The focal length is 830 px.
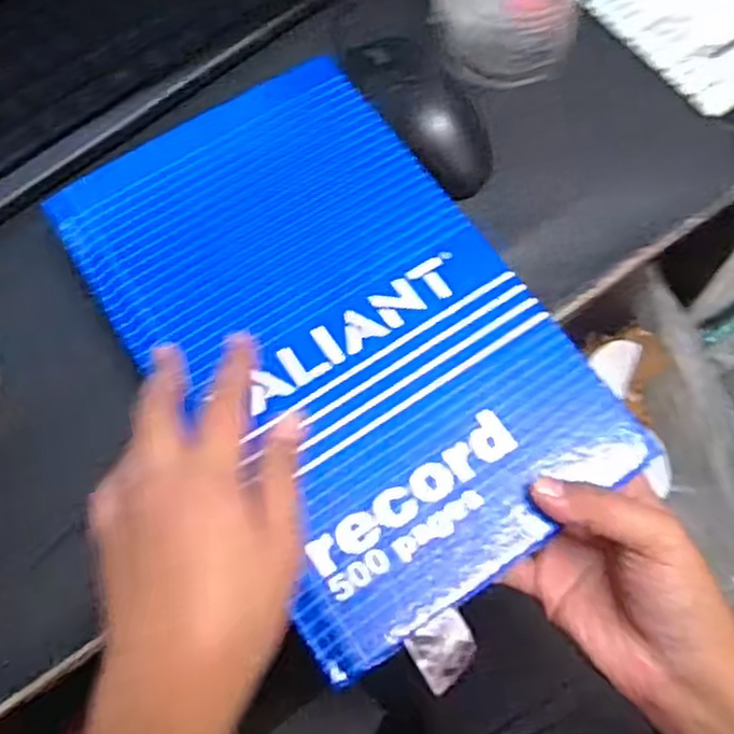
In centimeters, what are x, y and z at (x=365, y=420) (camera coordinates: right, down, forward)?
(-0.1, 2.4, 38.4)

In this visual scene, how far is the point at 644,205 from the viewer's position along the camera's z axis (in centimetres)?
47.4

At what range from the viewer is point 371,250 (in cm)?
42.2

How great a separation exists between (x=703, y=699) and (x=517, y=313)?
186 millimetres

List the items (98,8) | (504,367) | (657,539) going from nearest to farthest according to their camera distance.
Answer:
(657,539)
(504,367)
(98,8)

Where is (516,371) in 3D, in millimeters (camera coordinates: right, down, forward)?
(71, 2, 396)

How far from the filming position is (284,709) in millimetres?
559

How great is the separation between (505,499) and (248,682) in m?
0.136

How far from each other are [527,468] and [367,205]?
6.28 inches

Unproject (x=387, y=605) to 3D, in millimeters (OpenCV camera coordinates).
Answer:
(9, 100, 359)

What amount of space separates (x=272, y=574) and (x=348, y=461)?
6.7 centimetres

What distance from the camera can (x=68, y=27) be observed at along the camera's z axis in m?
0.469

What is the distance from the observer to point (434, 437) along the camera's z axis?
0.387m

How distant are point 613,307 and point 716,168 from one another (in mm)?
265

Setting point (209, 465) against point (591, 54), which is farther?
point (591, 54)

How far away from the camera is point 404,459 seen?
38.2 cm

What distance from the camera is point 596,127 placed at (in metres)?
0.490

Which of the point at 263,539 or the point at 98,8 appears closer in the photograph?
the point at 263,539

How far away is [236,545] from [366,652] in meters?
0.076

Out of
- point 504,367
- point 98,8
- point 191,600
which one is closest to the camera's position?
point 191,600

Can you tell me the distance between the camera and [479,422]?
1.276 ft

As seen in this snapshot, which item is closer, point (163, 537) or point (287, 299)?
point (163, 537)

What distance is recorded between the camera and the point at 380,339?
0.399m
